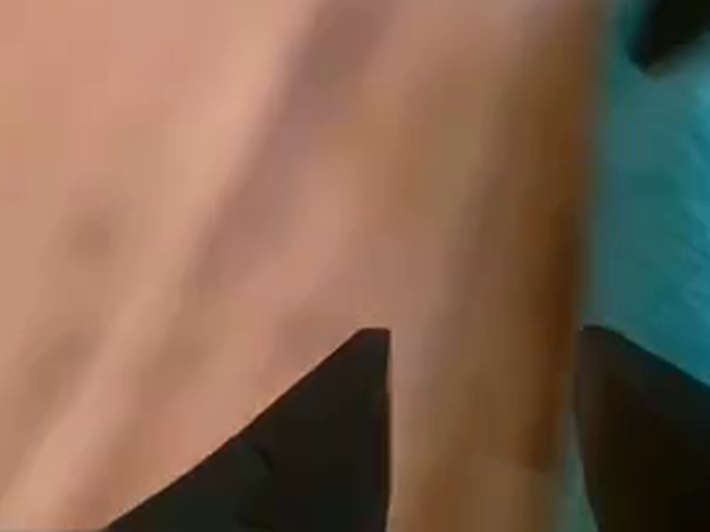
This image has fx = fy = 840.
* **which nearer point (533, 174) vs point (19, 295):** Point (19, 295)
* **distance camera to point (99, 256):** 14 cm
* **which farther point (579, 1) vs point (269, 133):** Point (579, 1)
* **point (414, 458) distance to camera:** 14 cm
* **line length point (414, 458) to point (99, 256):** 6 cm
